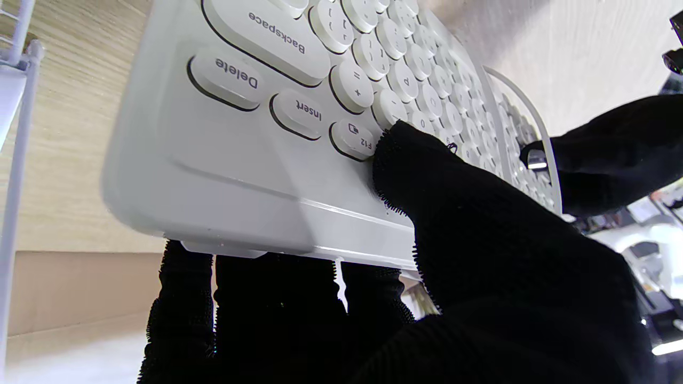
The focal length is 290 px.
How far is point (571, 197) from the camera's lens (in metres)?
0.234

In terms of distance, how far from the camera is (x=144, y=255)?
0.376 metres

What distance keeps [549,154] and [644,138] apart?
0.185ft

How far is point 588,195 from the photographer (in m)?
0.227

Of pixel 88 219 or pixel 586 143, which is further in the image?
pixel 88 219

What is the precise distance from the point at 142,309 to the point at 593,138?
46.6cm

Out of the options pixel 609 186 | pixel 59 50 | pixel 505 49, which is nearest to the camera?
pixel 59 50

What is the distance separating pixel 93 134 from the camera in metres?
0.219

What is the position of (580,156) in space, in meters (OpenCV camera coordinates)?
(0.175, -0.026, 0.204)

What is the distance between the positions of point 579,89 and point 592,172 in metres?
0.301

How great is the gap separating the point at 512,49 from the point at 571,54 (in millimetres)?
106

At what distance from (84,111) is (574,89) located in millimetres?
565

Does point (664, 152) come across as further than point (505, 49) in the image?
No

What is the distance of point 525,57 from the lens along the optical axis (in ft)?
1.009

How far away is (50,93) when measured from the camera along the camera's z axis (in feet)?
0.593

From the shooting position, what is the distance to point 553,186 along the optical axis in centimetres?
22.6

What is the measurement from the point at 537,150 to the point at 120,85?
0.990 ft

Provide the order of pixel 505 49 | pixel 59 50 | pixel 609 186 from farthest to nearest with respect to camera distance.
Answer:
pixel 505 49, pixel 609 186, pixel 59 50

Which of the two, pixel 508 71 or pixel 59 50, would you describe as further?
pixel 508 71

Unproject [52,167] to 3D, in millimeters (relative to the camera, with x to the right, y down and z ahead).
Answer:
(-226, -21, 232)

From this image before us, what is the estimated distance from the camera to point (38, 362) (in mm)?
255

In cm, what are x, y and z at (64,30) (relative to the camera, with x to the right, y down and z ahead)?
(-14.4, -8.8, 15.4)

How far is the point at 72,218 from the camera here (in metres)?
0.293
